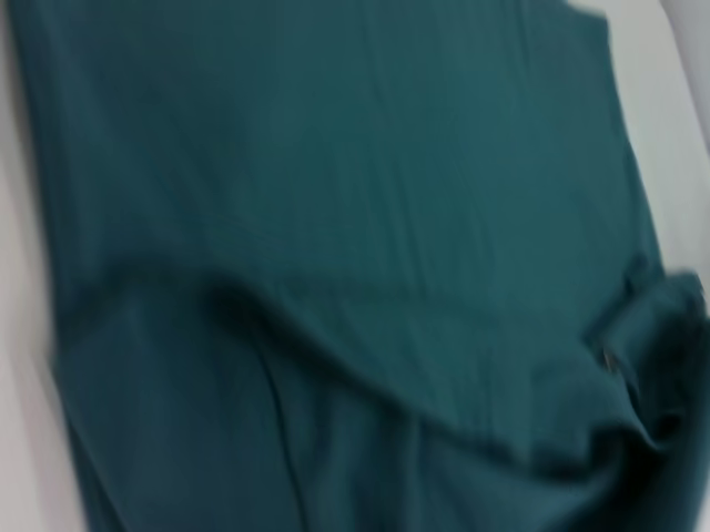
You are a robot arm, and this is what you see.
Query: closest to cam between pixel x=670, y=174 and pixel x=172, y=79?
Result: Pixel x=172, y=79.
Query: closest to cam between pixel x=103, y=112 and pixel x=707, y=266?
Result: Pixel x=103, y=112.
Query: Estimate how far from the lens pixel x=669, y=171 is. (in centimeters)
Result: 67.7 cm.
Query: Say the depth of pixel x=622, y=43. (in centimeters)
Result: 66.9 cm.
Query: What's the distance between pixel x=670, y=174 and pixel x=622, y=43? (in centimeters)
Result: 13.7 cm.
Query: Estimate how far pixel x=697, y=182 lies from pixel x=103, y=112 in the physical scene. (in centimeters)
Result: 70.5 cm.
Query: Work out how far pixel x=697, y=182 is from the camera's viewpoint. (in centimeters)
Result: 75.2 cm.
